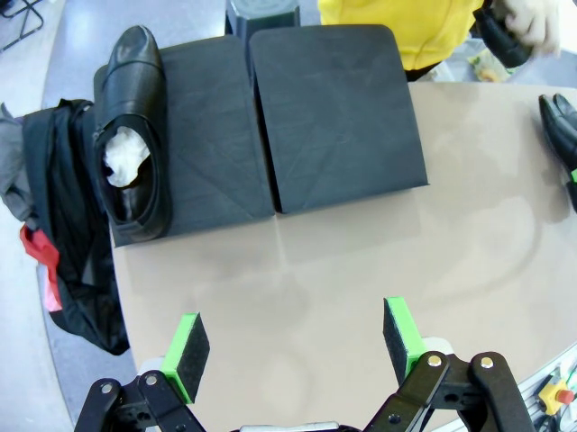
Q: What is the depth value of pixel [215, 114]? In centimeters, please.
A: 39.2
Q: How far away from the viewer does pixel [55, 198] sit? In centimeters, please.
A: 67.2
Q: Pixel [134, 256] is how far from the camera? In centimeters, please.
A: 44.2
